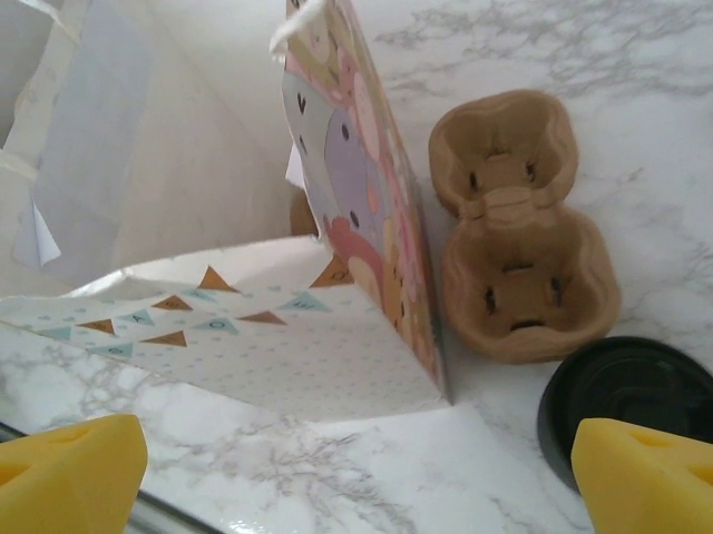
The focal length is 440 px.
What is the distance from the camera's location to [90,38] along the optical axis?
0.203 meters

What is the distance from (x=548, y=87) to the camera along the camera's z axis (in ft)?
1.371

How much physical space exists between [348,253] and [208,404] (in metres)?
0.330

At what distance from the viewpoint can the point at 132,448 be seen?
89mm

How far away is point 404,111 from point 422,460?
1.114 feet

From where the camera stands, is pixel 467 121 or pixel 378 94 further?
pixel 467 121

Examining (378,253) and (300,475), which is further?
(300,475)

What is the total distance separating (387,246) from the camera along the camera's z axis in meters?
0.164

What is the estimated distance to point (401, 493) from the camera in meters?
0.314

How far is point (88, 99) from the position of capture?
195mm

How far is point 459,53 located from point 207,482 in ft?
1.601

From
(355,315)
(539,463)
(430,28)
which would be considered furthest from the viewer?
(430,28)

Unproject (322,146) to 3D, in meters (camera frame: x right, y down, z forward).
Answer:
(-0.010, -0.037, 0.132)

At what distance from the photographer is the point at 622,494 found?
0.254 ft

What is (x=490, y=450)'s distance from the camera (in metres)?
0.307

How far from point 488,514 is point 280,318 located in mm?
240

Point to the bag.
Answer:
(368, 200)

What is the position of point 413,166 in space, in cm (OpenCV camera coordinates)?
(5.6, -10.2, 43.0)
